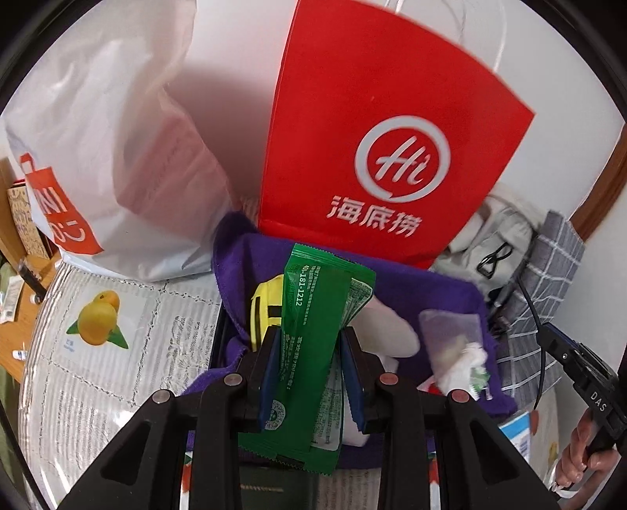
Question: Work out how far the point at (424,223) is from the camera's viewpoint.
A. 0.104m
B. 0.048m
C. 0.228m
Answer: C. 0.228m

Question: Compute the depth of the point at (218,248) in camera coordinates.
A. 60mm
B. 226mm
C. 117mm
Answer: B. 226mm

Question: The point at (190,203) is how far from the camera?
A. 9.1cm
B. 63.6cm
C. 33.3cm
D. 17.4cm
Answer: D. 17.4cm

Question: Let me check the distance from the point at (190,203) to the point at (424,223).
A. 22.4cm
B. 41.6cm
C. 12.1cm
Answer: A. 22.4cm

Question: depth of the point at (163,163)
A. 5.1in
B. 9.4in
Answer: A. 5.1in

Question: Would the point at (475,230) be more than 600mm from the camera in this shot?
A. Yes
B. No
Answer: B. No

